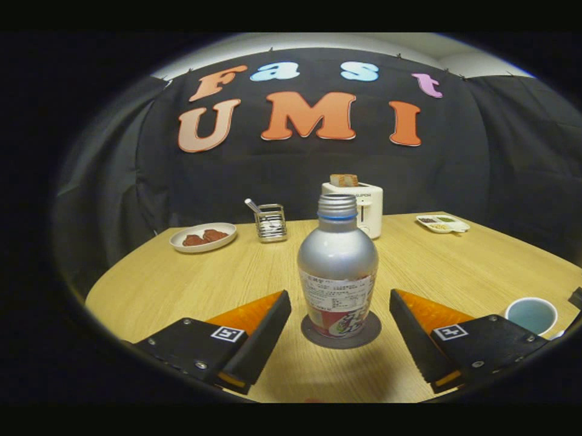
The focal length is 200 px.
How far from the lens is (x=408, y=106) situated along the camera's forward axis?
499 millimetres

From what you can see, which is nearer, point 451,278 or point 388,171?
point 451,278

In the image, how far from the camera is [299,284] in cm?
28.3

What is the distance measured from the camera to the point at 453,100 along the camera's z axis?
0.443 metres

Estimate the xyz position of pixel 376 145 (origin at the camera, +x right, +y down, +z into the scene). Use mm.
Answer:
(266, -281, 567)

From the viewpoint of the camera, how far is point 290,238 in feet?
1.564

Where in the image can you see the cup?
(530, 315)

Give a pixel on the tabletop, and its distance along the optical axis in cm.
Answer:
[184, 284], 29.2 cm

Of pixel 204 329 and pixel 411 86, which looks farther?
pixel 411 86

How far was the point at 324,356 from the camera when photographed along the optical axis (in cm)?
14.3

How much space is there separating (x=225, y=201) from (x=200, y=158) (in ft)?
0.683

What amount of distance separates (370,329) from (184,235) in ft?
1.773

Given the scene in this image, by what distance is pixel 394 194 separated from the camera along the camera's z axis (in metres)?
0.618

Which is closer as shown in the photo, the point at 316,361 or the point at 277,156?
the point at 316,361

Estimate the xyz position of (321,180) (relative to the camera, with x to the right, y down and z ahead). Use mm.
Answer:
(96, -141, 627)

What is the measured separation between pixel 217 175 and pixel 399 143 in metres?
0.639

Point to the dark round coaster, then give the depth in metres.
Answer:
(311, 334), 0.174 metres

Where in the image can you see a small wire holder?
[270,221]

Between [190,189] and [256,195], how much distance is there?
0.909 ft

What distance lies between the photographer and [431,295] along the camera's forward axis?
0.199 m

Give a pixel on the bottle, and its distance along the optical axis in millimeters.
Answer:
[338, 272], 128 millimeters

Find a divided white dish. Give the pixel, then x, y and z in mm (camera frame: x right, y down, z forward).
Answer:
(443, 223), at (431, 13, 446)

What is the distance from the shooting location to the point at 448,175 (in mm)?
569
